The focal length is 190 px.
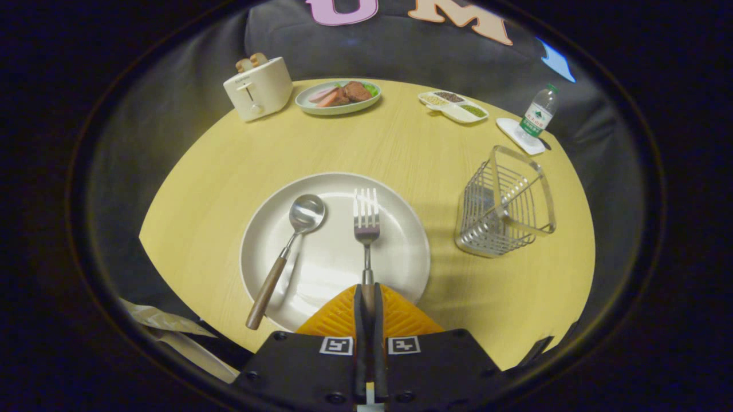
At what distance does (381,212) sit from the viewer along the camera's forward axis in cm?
23.4

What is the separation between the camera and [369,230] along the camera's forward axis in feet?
0.568

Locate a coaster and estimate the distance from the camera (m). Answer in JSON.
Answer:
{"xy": [518, 134], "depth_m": 0.320}

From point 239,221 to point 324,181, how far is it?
0.517 feet

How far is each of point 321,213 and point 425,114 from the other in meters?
0.337

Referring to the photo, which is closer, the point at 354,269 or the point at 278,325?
the point at 278,325

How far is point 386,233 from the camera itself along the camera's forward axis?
222 millimetres

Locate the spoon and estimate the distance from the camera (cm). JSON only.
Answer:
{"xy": [308, 213], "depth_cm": 22.8}

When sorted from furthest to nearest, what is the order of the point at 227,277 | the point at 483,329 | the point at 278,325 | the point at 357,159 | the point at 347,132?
the point at 347,132 → the point at 357,159 → the point at 227,277 → the point at 483,329 → the point at 278,325

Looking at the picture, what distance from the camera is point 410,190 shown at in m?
0.263

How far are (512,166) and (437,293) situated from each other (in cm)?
31.3

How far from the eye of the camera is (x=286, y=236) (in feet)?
0.721

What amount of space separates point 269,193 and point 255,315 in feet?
0.682

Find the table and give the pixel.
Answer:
(200, 188)

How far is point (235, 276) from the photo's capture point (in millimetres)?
201

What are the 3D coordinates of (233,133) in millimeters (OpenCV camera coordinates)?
(-368, -248, 362)

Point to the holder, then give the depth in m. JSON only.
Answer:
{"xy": [507, 203], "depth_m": 0.219}

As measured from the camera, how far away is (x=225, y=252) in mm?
217

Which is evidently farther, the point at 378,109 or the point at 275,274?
the point at 378,109

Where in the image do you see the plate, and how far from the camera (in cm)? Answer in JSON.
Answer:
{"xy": [401, 252], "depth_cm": 21.0}

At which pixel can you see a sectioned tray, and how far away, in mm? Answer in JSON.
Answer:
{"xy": [454, 105], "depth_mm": 360}

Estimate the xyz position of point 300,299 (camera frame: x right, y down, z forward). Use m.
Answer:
(-0.079, 0.114, 0.185)

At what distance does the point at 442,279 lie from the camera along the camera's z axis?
20.3 cm
